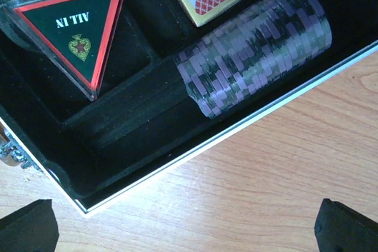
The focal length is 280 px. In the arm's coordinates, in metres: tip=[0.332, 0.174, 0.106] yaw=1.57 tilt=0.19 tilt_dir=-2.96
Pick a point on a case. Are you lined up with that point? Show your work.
Case: pixel (239, 118)
Spot straight below the gripper: (191, 146)
Offset right in the image ≈ 0.025 m
Offset up in the image ≈ 0.016 m
Image right, in the arm's axes = (cos(yaw), sin(yaw)) = (cos(1.57), sin(1.57)) = (0.001, 1.000)
Image up, in the arm's axes = (-sin(yaw), cos(yaw)) = (-1.000, 0.001)
Move = offset right × image right + offset up × image up = 0.025 × (0.001, 1.000) + 0.016 × (-1.000, 0.001) = (-0.016, 0.025) m
Goal = tip + move = (0.332, 0.174) + (-0.016, 0.025) = (0.316, 0.199) m
Length of the move = √((-0.016)² + 0.025²) = 0.030 m
Lined up (within 0.02 m)? 0.030 ≥ 0.02, so no
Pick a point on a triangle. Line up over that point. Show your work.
Triangle: pixel (76, 27)
Spot straight below the gripper: (191, 146)
Offset right in the image ≈ -0.064 m
Offset up in the image ≈ 0.064 m
Image right, in the arm's axes = (cos(yaw), sin(yaw)) = (cos(1.57), sin(1.57)) = (0.001, 1.000)
Image up, in the arm's axes = (-sin(yaw), cos(yaw)) = (-1.000, 0.001)
Move = offset right × image right + offset up × image up = -0.064 × (0.001, 1.000) + 0.064 × (-1.000, 0.001) = (-0.064, -0.064) m
Goal = tip + move = (0.332, 0.174) + (-0.064, -0.064) = (0.268, 0.110) m
Length of the move = √((-0.064)² + (-0.064)²) = 0.091 m
Lined up already (within 0.02 m)? 0.091 ≥ 0.02, so no
